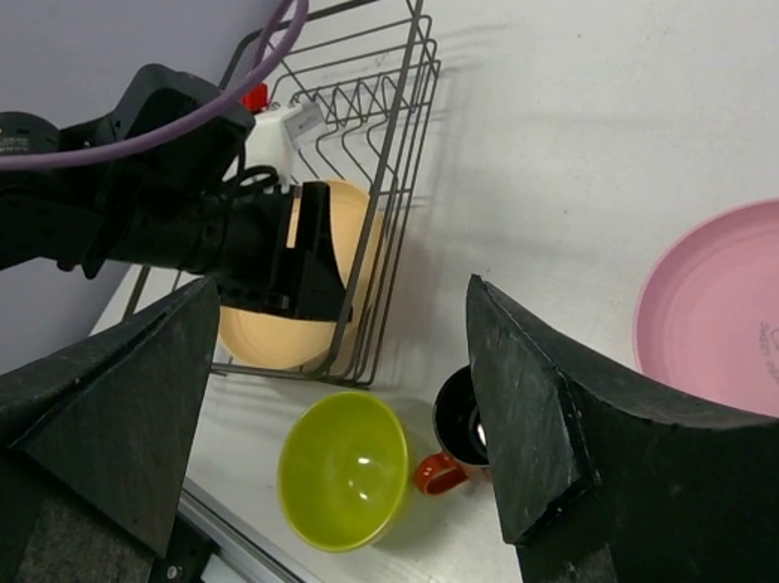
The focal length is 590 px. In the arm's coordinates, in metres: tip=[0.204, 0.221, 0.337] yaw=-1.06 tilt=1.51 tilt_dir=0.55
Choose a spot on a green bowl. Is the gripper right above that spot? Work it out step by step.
Green bowl: at (343, 462)
Spot straight below the gripper: (619, 504)
Offset right in the picture ≈ -0.196 m
Offset up in the picture ≈ 0.043 m
Picture right, in the arm's axes = (cos(yaw), sin(yaw)) = (cos(-1.06), sin(-1.06)) = (0.489, -0.872)
Picture up, in the arm's axes = (-sin(yaw), cos(yaw)) = (0.872, 0.489)
Move = offset right · picture right + offset up · picture up = -0.196 · (0.489, -0.872) + 0.043 · (0.872, 0.489) = (-0.058, 0.192) m
Goal = tip + move = (0.204, 0.221) + (-0.058, 0.192) = (0.146, 0.413) m
Length of the move = √((-0.058)² + 0.192²) = 0.201 m
Lined up (within 0.02 m)? 0.201 ≥ 0.02, so no
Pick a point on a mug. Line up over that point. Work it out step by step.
Mug: at (459, 462)
Spot straight below the gripper: (619, 504)
Offset right in the picture ≈ -0.083 m
Offset up in the picture ≈ 0.024 m
Picture right, in the arm's axes = (cos(yaw), sin(yaw)) = (cos(-1.06), sin(-1.06)) = (0.489, -0.872)
Picture up, in the arm's axes = (-sin(yaw), cos(yaw)) = (0.872, 0.489)
Move = offset right · picture right + offset up · picture up = -0.083 · (0.489, -0.872) + 0.024 · (0.872, 0.489) = (-0.020, 0.084) m
Goal = tip + move = (0.204, 0.221) + (-0.020, 0.084) = (0.184, 0.305) m
Length of the move = √((-0.020)² + 0.084²) = 0.086 m
Lined up before moving (within 0.02 m)? 0.086 ≥ 0.02, so no
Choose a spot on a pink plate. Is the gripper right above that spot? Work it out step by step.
Pink plate: at (731, 307)
Spot straight below the gripper: (619, 504)
Offset right in the picture ≈ 0.102 m
Offset up in the picture ≈ 0.115 m
Picture right, in the arm's axes = (cos(yaw), sin(yaw)) = (cos(-1.06), sin(-1.06)) = (0.489, -0.872)
Picture up, in the arm's axes = (-sin(yaw), cos(yaw)) = (0.872, 0.489)
Move = offset right · picture right + offset up · picture up = 0.102 · (0.489, -0.872) + 0.115 · (0.872, 0.489) = (0.150, -0.033) m
Goal = tip + move = (0.204, 0.221) + (0.150, -0.033) = (0.354, 0.188) m
Length of the move = √(0.150² + (-0.033)²) = 0.154 m
Lined up (within 0.02 m)? 0.154 ≥ 0.02, so no
